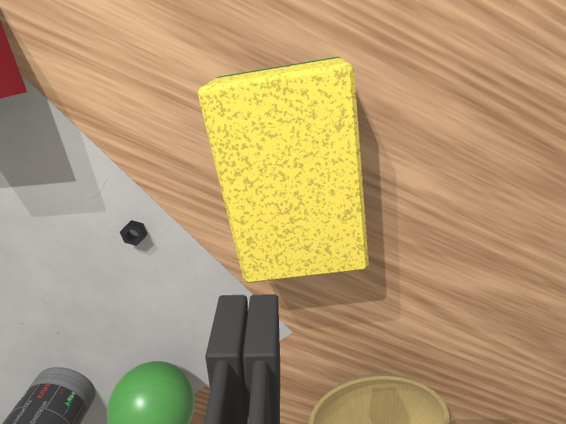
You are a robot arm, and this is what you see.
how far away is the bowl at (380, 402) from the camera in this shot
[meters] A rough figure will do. 0.29 m
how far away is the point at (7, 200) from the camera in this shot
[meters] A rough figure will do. 0.23 m
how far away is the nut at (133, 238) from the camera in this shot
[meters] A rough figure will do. 0.24 m
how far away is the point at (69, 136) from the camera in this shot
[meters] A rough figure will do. 0.21 m
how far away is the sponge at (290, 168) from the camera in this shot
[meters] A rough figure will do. 0.18 m
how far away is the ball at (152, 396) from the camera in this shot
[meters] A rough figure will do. 0.24 m
